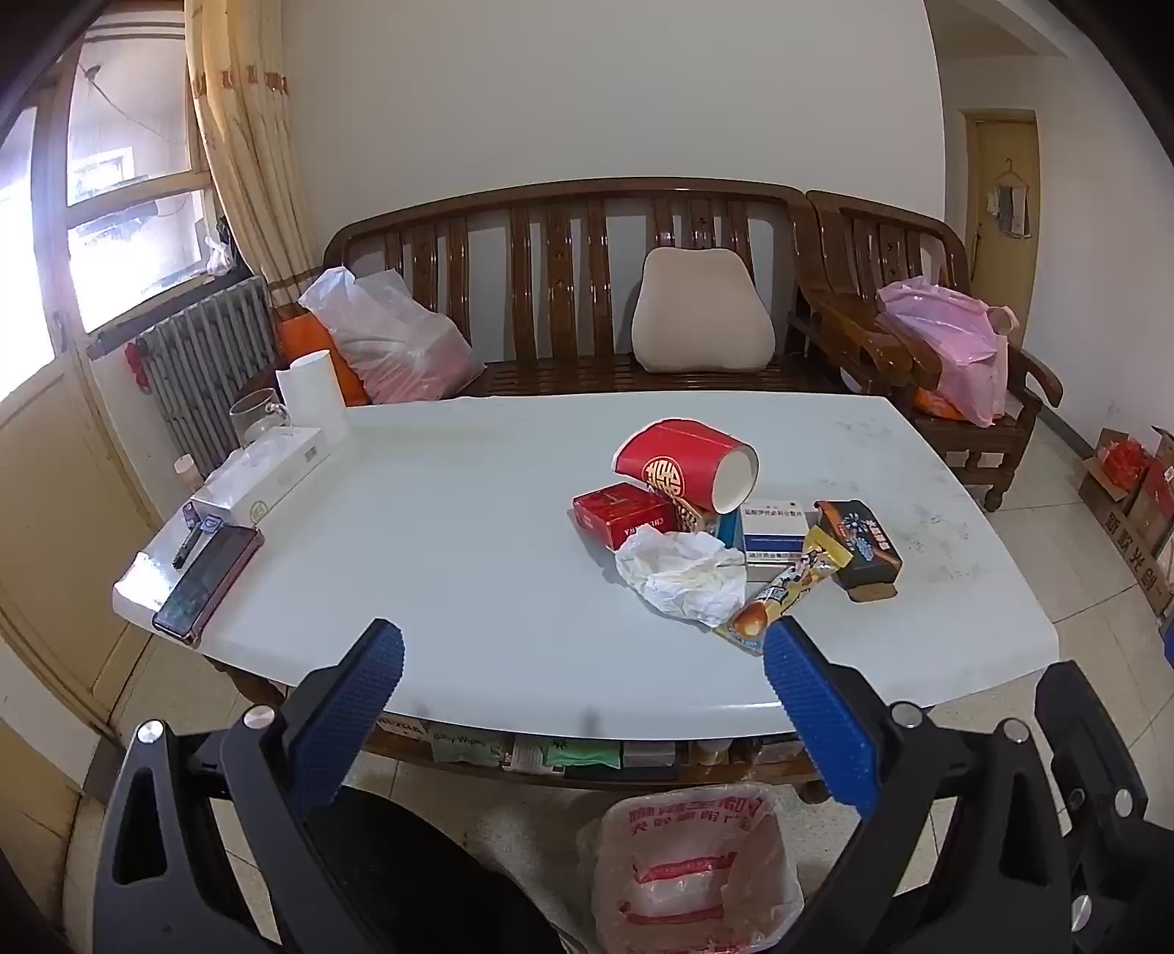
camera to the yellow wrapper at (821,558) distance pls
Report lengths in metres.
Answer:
Approx. 0.287 m.
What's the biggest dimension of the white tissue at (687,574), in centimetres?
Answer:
Approx. 9.6 cm.
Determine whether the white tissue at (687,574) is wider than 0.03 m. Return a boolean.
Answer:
True
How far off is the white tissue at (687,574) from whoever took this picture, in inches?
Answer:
Approx. 12.0 in.
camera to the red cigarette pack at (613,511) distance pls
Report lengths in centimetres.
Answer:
Approx. 34.9 cm.
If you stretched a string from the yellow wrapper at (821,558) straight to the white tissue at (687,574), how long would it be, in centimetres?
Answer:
Approx. 9.9 cm.
